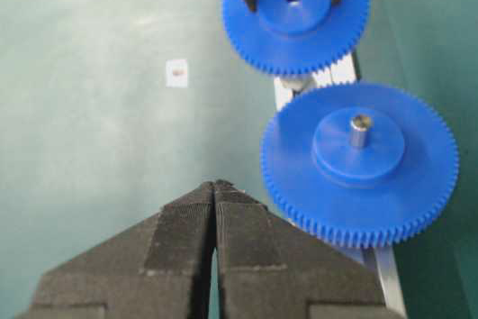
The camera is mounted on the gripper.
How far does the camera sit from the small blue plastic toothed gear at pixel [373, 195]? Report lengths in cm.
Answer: 35 cm
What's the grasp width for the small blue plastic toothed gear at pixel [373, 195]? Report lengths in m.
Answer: 0.12 m
